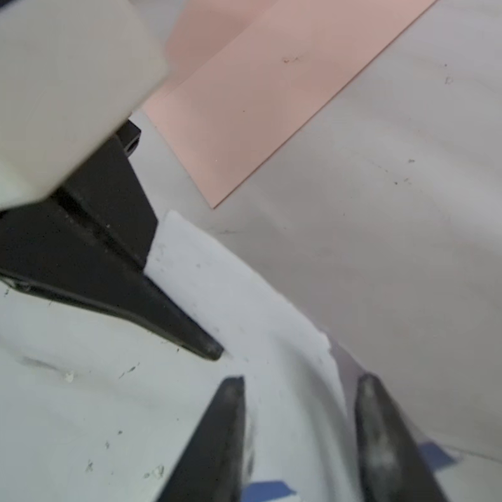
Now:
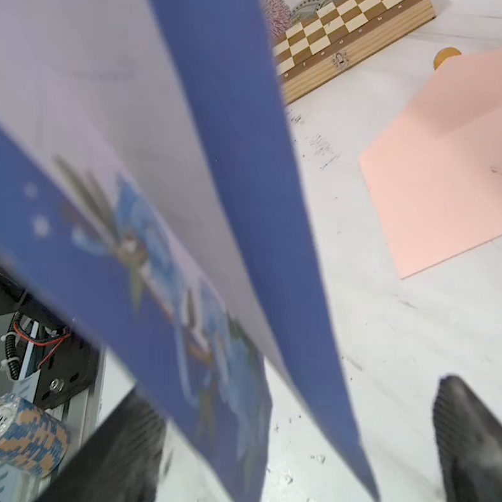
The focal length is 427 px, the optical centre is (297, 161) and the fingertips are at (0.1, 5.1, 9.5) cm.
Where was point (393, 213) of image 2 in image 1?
[190, 141]
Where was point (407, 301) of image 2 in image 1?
[225, 229]
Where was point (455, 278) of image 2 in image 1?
[272, 182]
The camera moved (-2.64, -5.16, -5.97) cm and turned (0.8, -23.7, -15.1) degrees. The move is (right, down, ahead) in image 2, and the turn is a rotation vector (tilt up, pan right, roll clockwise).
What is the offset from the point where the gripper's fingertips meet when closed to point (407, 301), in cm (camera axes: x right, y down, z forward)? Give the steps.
Same point in image 1: (225, 229)
Lens distortion: small, but non-square pixels can throw off triangulation
Estimated depth ≈ 30.0 cm
Right of the camera ≈ 7.8 cm
Down from the camera ≈ 9.2 cm
From the fingertips = (right, down, depth) - fingertips = (7.8, 9.2, 30.0) - (0.1, 5.1, 9.5) = (7.7, 4.1, 20.5) cm
Between the fingers? no
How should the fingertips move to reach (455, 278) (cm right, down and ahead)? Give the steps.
Same point in image 1: (272, 182)
Lens distortion: small, but non-square pixels can throw off triangulation
Estimated depth ≈ 29.2 cm
Right of the camera ≈ 10.9 cm
Down from the camera ≈ 7.5 cm
From the fingertips = (right, down, depth) - fingertips = (10.9, 7.5, 29.2) - (0.1, 5.1, 9.5) = (10.8, 2.4, 19.7) cm
Between the fingers? no
